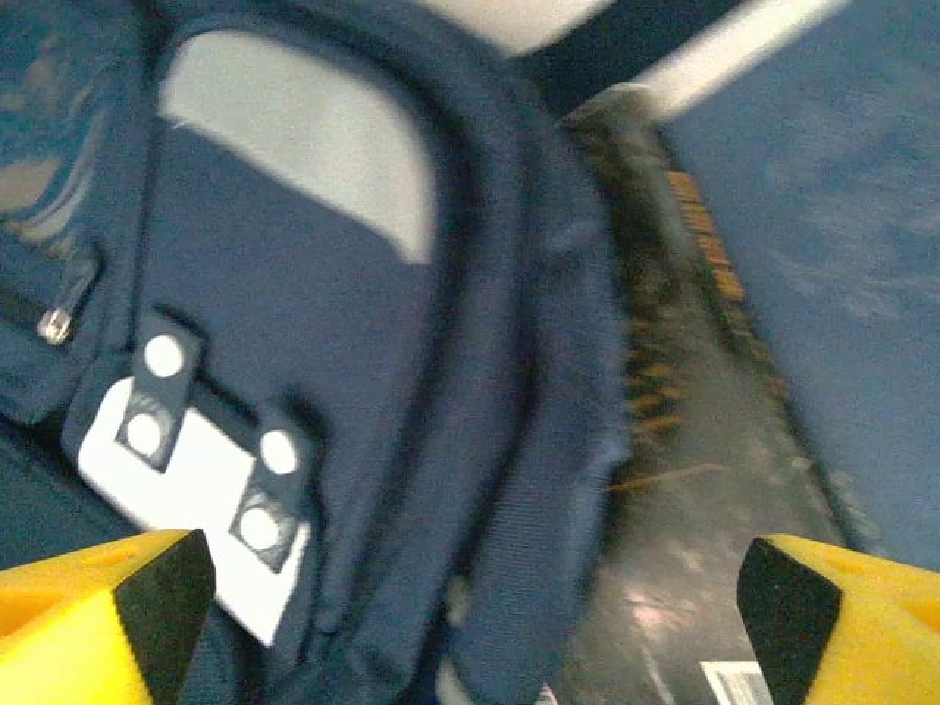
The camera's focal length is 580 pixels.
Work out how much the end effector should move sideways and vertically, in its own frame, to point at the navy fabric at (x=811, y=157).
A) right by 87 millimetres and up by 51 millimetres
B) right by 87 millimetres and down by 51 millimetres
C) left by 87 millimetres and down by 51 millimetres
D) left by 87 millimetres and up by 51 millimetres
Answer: A)
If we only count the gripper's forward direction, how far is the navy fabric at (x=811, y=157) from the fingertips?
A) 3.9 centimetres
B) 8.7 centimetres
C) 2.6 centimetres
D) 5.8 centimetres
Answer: B)
